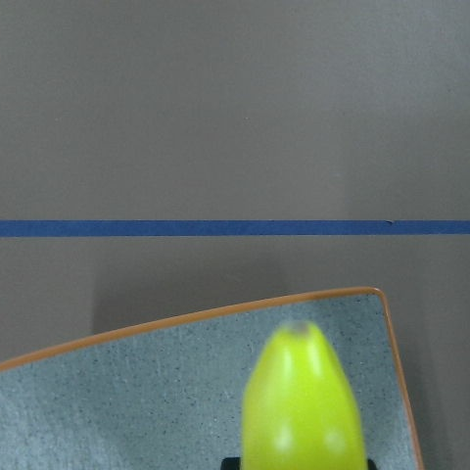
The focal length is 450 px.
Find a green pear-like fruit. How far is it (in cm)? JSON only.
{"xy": [302, 425], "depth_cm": 13.4}
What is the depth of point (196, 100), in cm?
30.7
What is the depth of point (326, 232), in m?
0.314
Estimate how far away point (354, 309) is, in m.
0.247
